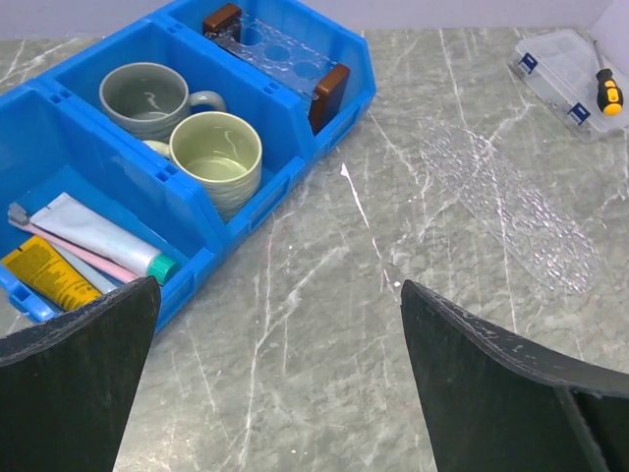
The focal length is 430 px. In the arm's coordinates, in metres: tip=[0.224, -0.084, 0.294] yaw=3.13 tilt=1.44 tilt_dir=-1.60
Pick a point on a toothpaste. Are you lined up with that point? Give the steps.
Toothpaste: at (66, 218)
Where the gripper would land if lowered vertically: (236, 417)
Offset right in the image ≈ -0.192 m
Offset up in the image ≈ 0.180 m
Image right, in the arm's axes = (cos(yaw), sin(yaw)) = (cos(3.13), sin(3.13)) = (-1.000, 0.012)
Image up, in the arm's axes = (-sin(yaw), cos(yaw)) = (-0.012, -1.000)
Move = offset right × image right + offset up × image up = -0.192 × (-1.000, 0.012) + 0.180 × (-0.012, -1.000) = (0.190, -0.182) m
Goal = tip + move = (0.224, -0.084) + (0.190, -0.182) = (0.414, -0.266) m
Length of the move = √(0.190² + (-0.182)²) = 0.263 m
Lined up (within 0.02 m)? 0.263 ≥ 0.02, so no
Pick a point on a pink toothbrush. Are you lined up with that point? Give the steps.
Pink toothbrush: at (17, 215)
Where the gripper would land if lowered vertically: (236, 417)
Offset right in the image ≈ -0.237 m
Offset up in the image ≈ 0.175 m
Image right, in the arm's axes = (cos(yaw), sin(yaw)) = (cos(3.13), sin(3.13)) = (-1.000, 0.012)
Image up, in the arm's axes = (-sin(yaw), cos(yaw)) = (-0.012, -1.000)
Move = offset right × image right + offset up × image up = -0.237 × (-1.000, 0.012) + 0.175 × (-0.012, -1.000) = (0.235, -0.178) m
Goal = tip + move = (0.224, -0.084) + (0.235, -0.178) = (0.459, -0.262) m
Length of the move = √(0.235² + (-0.178)²) = 0.295 m
Lined up (within 0.02 m)? 0.295 ≥ 0.02, so no
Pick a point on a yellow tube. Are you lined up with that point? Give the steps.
Yellow tube: at (34, 263)
Where the gripper would land if lowered vertically: (236, 417)
Offset right in the image ≈ -0.209 m
Offset up in the image ≈ 0.130 m
Image right, in the arm's axes = (cos(yaw), sin(yaw)) = (cos(3.13), sin(3.13)) = (-1.000, 0.012)
Image up, in the arm's axes = (-sin(yaw), cos(yaw)) = (-0.012, -1.000)
Move = offset right × image right + offset up × image up = -0.209 × (-1.000, 0.012) + 0.130 × (-0.012, -1.000) = (0.207, -0.133) m
Goal = tip + move = (0.224, -0.084) + (0.207, -0.133) = (0.431, -0.217) m
Length of the move = √(0.207² + (-0.133)²) = 0.246 m
Lined up (within 0.02 m)? 0.246 ≥ 0.02, so no
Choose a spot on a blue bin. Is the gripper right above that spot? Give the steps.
Blue bin: at (37, 147)
Where the gripper would land if lowered vertically: (236, 417)
Offset right in the image ≈ -0.230 m
Offset up in the image ≈ 0.244 m
Image right, in the arm's axes = (cos(yaw), sin(yaw)) = (cos(3.13), sin(3.13)) = (-1.000, 0.012)
Image up, in the arm's axes = (-sin(yaw), cos(yaw)) = (-0.012, -1.000)
Move = offset right × image right + offset up × image up = -0.230 × (-1.000, 0.012) + 0.244 × (-0.012, -1.000) = (0.227, -0.247) m
Goal = tip + move = (0.224, -0.084) + (0.227, -0.247) = (0.451, -0.331) m
Length of the move = √(0.227² + (-0.247)²) = 0.335 m
Lined up (within 0.02 m)? 0.335 ≥ 0.02, so no
